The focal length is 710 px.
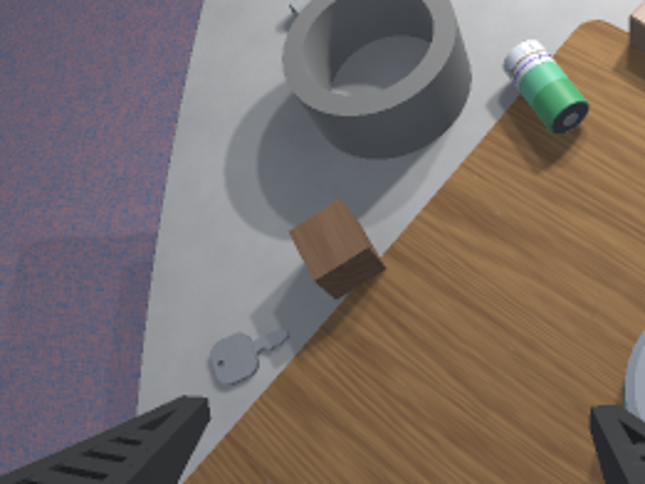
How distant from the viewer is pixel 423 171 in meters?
0.390

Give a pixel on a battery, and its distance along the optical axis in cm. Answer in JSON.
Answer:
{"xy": [544, 87], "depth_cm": 35.3}

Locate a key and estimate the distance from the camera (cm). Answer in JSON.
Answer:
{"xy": [243, 354], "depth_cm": 38.3}

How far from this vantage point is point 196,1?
142.8cm

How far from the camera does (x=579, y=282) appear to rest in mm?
335

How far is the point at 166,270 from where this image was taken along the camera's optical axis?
0.426 metres

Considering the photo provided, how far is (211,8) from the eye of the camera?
502mm

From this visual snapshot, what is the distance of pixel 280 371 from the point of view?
1.234 ft

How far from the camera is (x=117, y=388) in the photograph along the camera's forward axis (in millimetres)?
1139

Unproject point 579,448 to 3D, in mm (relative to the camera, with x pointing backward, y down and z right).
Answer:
(-307, 99, 114)

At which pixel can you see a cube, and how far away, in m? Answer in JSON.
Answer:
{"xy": [337, 250], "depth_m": 0.354}

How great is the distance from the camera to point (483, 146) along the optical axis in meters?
0.382
